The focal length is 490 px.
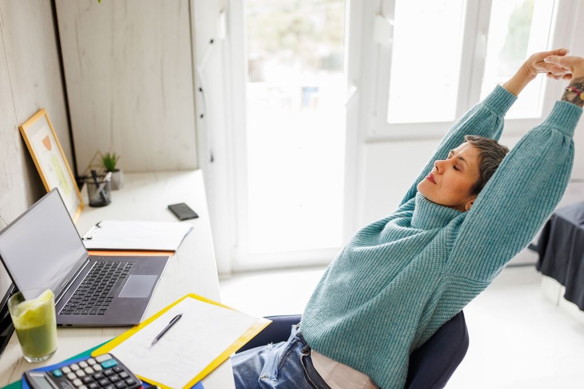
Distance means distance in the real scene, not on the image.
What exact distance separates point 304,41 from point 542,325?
4.45 m

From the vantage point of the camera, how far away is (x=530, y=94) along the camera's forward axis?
2869 mm

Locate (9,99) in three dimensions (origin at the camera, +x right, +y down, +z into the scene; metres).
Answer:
(-0.79, -0.27, 1.39)

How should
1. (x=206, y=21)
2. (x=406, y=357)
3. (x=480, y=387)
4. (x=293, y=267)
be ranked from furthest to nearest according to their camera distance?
(x=293, y=267) > (x=206, y=21) > (x=480, y=387) > (x=406, y=357)

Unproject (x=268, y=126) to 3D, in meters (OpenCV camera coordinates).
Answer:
(-0.18, -0.52, 3.82)

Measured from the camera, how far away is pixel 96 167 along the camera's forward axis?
2166 millimetres

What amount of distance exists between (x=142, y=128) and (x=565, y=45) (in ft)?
7.58

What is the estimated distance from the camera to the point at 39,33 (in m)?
1.74

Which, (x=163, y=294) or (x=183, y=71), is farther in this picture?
(x=183, y=71)

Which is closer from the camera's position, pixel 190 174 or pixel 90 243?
pixel 90 243

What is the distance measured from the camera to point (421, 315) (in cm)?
114

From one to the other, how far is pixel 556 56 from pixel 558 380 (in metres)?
1.48

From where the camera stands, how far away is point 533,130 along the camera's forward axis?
3.56 ft

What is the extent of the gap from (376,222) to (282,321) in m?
0.40

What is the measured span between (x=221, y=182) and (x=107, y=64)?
35.1 inches

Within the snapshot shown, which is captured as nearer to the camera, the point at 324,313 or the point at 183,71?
the point at 324,313

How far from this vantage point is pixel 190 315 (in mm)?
1168

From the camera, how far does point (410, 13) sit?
2.60 m

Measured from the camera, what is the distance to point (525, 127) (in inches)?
112

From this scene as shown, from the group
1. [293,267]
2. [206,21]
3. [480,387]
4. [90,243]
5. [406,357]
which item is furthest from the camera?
[293,267]

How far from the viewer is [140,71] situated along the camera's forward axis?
212 cm

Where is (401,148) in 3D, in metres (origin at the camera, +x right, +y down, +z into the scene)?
(0.62, -0.26, 2.79)

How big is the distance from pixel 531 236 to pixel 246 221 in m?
1.93
